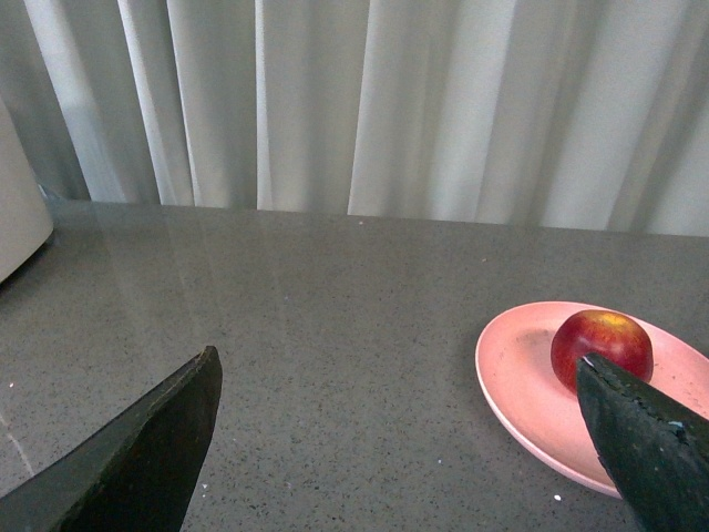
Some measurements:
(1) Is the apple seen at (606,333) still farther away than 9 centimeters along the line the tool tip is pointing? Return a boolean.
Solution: true
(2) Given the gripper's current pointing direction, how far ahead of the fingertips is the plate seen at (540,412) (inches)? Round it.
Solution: 8
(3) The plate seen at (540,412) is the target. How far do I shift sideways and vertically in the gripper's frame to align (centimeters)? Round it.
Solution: 15 right, 23 down
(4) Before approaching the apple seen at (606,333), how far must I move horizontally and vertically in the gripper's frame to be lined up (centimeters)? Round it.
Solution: 20 right, 16 down
